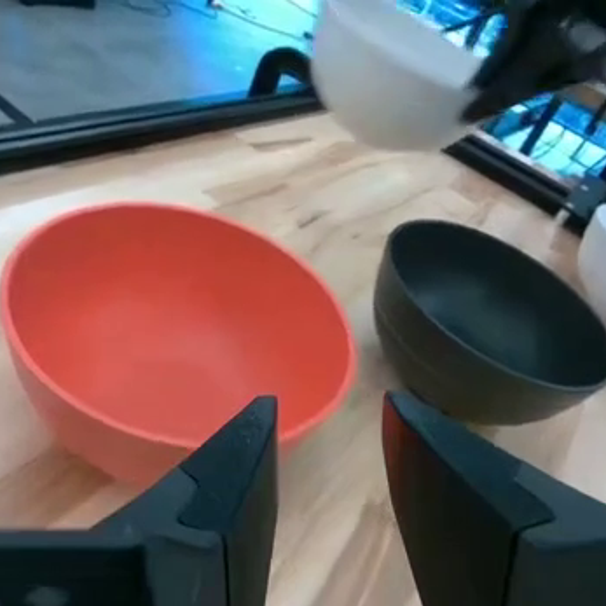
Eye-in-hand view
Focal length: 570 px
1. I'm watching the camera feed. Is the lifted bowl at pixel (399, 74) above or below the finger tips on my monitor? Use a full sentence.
In the photo, the lifted bowl at pixel (399, 74) is above the finger tips.
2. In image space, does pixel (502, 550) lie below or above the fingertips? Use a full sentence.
Pixel (502, 550) appears below the fingertips in the picture.
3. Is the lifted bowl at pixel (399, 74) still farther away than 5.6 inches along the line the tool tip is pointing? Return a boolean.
true
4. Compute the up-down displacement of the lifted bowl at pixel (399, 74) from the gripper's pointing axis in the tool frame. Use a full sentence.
In the wrist view, the vertical jog that puts the tool tip in line with the lifted bowl at pixel (399, 74) is 3.1 inches up.
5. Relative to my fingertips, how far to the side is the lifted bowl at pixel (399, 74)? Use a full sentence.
The off-center distance of the lifted bowl at pixel (399, 74) from the gripper centerline is 2.6 inches to the right.
